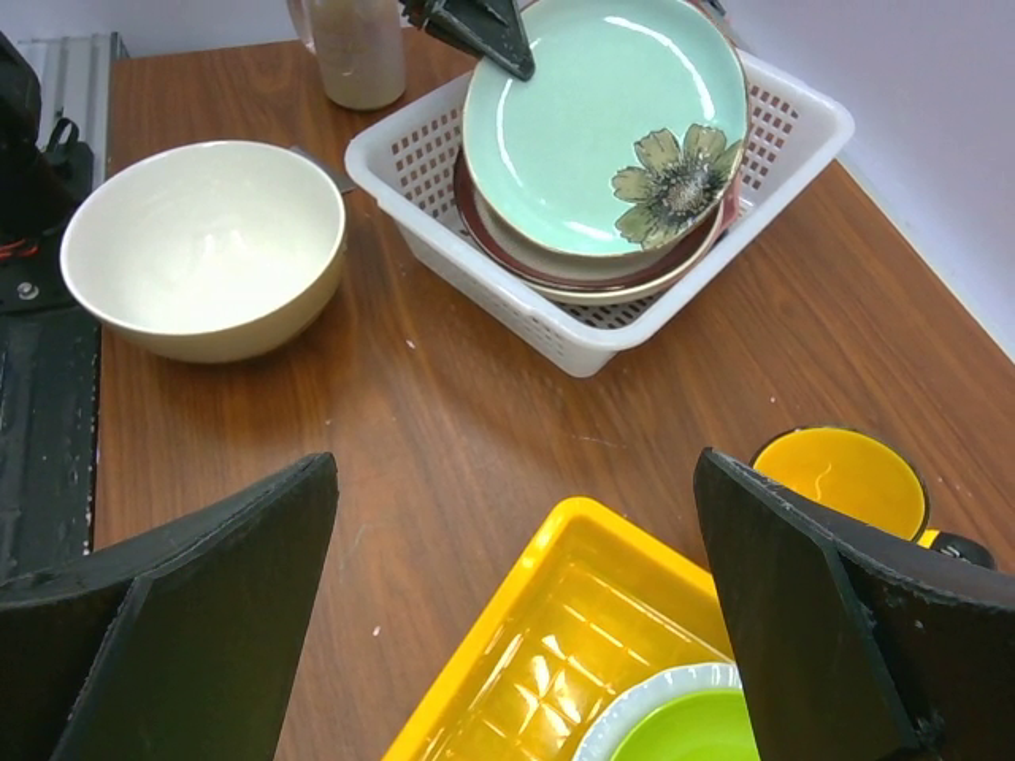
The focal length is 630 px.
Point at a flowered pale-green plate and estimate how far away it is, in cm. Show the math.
Location: (608, 154)
Edges: (463, 128), (747, 128)
Span in the image = 747 - 463 = 284 px
Actual span ≈ 19.4 cm
Depth = focal length × actual span / span in the image = 630 × 19.4 / 284 = 43.0 cm
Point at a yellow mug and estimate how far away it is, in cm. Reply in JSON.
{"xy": [847, 471], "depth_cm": 35.2}
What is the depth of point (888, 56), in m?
0.601
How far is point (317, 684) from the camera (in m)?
0.355
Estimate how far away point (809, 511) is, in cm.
10.2
